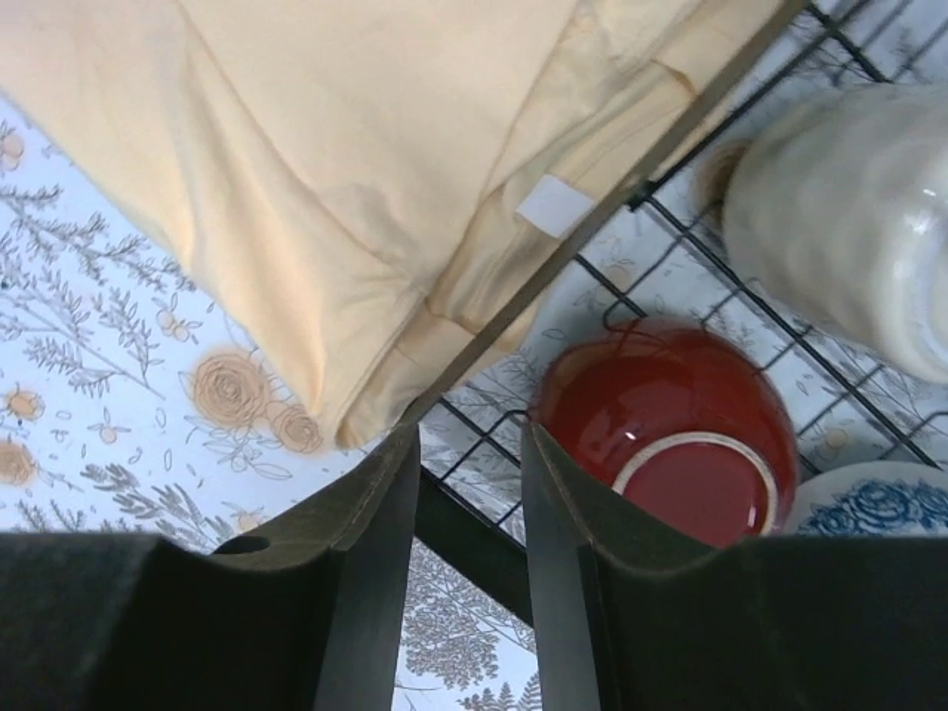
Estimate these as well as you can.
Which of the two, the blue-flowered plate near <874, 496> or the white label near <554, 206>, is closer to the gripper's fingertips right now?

The white label.

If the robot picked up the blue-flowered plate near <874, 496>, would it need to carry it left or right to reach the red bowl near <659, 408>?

Left.

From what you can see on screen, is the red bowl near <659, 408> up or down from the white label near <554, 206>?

Down.

